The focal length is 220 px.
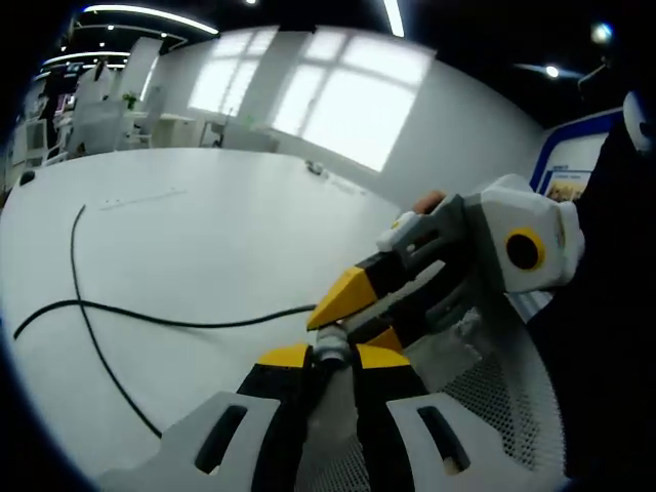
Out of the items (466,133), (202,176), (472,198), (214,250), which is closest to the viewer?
(472,198)

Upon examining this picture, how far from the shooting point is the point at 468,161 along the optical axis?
184.5cm

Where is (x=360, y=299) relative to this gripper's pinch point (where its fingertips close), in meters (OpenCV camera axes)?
(0.013, -0.029, 0.007)

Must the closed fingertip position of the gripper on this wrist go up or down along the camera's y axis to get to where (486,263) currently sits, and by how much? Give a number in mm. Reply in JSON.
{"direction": "up", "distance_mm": 48}

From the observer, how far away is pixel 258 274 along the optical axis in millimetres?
397

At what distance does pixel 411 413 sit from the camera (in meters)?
0.047

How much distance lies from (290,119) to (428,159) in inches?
67.72

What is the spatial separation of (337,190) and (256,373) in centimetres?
134.8

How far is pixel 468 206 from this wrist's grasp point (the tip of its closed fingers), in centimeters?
12.0

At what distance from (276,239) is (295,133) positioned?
2322 millimetres

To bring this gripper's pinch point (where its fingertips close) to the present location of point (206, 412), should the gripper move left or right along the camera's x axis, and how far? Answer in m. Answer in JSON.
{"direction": "left", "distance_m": 0.041}

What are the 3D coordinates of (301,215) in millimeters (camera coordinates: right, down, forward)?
(-102, -112, 742)

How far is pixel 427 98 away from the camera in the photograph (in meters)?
1.799

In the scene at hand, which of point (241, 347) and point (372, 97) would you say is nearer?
point (241, 347)

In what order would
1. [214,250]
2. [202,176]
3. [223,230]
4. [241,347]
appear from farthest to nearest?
[202,176] → [223,230] → [214,250] → [241,347]

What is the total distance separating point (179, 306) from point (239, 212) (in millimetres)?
375

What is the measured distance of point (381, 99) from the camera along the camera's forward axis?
1.978 metres

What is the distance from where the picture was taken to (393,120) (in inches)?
79.49

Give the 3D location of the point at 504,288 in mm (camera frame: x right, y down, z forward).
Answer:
(118, 27, 110)

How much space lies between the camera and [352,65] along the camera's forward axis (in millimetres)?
1911

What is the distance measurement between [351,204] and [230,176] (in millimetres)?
648

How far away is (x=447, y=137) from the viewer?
186.3 cm

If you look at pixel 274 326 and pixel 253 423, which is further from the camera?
pixel 274 326

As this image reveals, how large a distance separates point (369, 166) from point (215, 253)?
2.177 meters

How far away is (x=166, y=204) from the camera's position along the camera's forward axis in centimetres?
44.4

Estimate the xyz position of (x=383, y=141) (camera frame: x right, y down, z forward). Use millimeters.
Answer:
(578, -1166, 2128)

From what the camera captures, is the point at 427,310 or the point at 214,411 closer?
the point at 214,411
